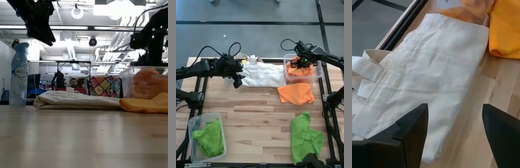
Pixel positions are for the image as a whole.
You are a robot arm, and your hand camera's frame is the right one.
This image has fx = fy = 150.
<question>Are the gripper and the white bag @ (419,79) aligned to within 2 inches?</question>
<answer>No.</answer>
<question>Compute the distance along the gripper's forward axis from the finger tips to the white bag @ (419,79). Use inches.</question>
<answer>8.0</answer>
